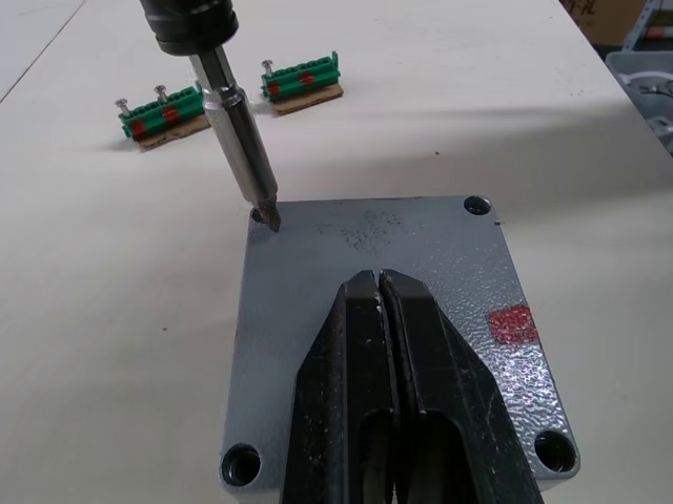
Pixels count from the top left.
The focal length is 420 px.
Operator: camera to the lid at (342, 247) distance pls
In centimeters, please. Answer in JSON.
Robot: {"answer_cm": 11.3}
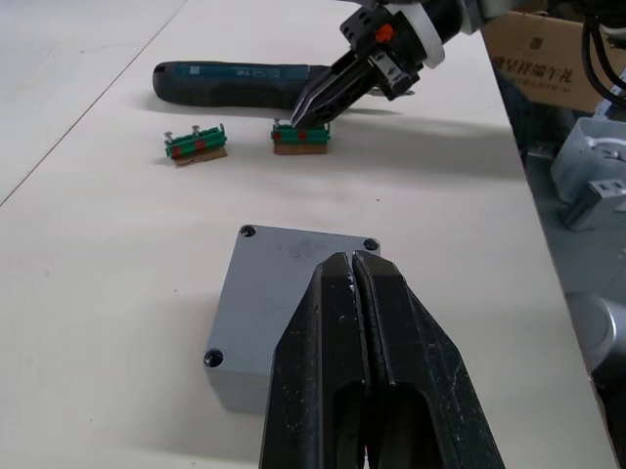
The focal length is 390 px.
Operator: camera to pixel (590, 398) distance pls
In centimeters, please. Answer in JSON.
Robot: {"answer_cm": 20.2}
